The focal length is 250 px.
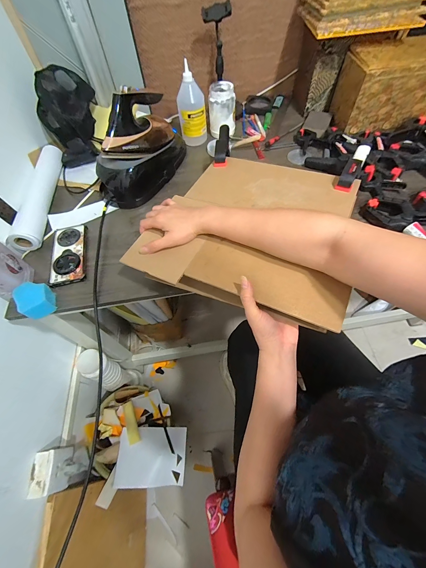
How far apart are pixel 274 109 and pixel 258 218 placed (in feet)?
2.21

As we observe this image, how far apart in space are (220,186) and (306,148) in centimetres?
37.7

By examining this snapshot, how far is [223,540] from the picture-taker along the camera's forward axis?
1.642ft

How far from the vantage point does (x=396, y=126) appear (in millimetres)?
728

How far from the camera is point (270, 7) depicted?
2.310 ft

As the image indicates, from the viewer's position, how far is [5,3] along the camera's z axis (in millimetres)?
631

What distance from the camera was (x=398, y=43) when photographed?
2.119 ft

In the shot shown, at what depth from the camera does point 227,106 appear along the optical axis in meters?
0.74

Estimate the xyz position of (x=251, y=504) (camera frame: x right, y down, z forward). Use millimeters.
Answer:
(48, 271, 305)

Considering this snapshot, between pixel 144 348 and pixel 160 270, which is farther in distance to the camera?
pixel 144 348

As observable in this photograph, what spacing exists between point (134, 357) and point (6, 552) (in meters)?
0.82

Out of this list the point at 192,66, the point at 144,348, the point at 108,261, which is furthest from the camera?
the point at 144,348

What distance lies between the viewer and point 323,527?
0.19 meters

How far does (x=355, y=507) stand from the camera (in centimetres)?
17.9

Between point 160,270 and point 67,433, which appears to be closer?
point 160,270

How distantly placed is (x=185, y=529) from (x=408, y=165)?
131.7cm

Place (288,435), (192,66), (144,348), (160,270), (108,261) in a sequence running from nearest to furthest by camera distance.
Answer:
(288,435) → (160,270) → (108,261) → (192,66) → (144,348)

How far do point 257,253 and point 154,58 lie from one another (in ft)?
2.51

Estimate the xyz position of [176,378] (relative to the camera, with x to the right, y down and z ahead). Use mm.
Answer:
(-169, 439, 1151)

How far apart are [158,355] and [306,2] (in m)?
1.19

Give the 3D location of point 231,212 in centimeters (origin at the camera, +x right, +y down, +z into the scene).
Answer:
(3.1, -12.2, 42.5)

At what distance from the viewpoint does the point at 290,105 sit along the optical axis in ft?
2.81

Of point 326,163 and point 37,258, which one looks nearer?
point 37,258
